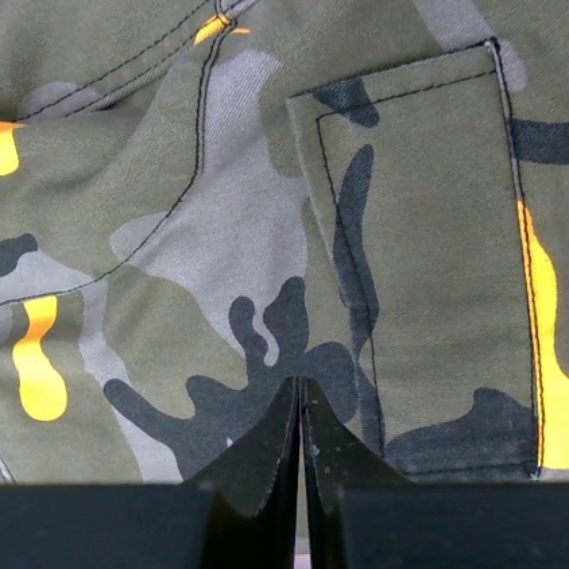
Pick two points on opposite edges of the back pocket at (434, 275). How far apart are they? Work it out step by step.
Physical span ≈ 5.6 cm
Opposite edges: (343, 296), (522, 256)
Span in the image = √((522 - 343)² + (296 - 256)²) = 183 px
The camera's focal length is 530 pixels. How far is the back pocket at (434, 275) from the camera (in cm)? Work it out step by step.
Distance from the camera = focal length · physical span / span in the image = 530 · 5.6 / 183 = 16.2 cm
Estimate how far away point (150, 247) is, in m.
0.193
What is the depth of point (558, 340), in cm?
15.9
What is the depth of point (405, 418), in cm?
17.5
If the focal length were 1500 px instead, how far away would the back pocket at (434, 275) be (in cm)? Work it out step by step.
Distance from the camera = focal length · physical span / span in the image = 1500 · 5.6 / 183 = 45.9 cm
